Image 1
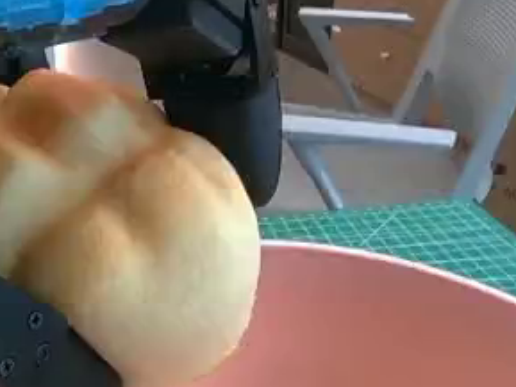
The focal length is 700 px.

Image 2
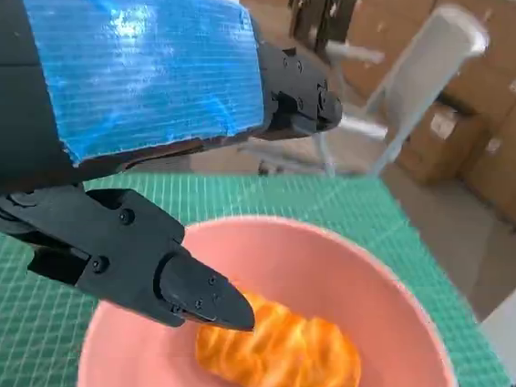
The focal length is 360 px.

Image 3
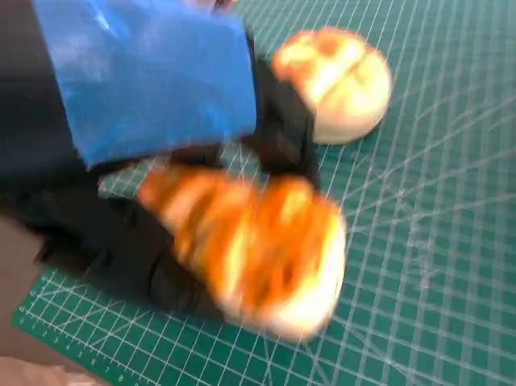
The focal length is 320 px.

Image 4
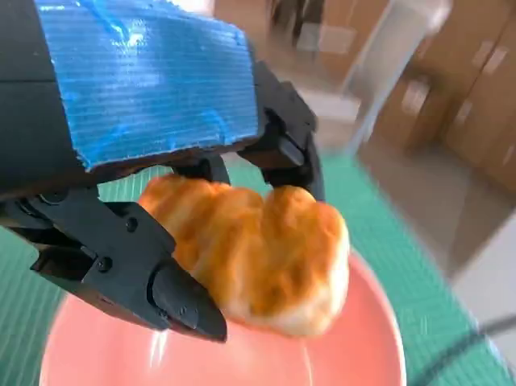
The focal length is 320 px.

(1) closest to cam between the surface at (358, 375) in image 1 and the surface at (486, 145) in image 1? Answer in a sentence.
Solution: Of the two, the surface at (358, 375) in image 1 and the surface at (486, 145) in image 1, the one nearest the camera is the surface at (358, 375) in image 1.
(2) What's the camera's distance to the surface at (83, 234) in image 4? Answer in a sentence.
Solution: The depth of the surface at (83, 234) in image 4 is 7.0 cm.
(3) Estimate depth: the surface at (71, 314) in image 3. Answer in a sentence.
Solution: The camera sees the surface at (71, 314) in image 3 at a depth of 18.2 cm.
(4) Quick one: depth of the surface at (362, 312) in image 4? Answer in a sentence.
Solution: The surface at (362, 312) in image 4 appears at a camera distance of 21.3 cm.
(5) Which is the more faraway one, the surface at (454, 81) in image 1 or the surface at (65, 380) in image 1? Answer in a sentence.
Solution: Of the surface at (454, 81) in image 1 and the surface at (65, 380) in image 1, the one sitting further away is the surface at (454, 81) in image 1.
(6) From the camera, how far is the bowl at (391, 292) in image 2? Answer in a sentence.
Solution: In camera coordinates, the bowl at (391, 292) in image 2 has a depth of 23.9 cm.
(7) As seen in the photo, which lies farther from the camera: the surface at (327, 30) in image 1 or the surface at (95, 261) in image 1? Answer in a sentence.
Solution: Between the surface at (327, 30) in image 1 and the surface at (95, 261) in image 1, the greater distance from the camera belongs to the surface at (327, 30) in image 1.
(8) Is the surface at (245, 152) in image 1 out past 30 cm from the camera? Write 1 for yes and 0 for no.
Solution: 0
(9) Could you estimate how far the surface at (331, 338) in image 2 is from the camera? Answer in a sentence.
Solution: The distance from the camera to the surface at (331, 338) in image 2 is 23.6 cm.
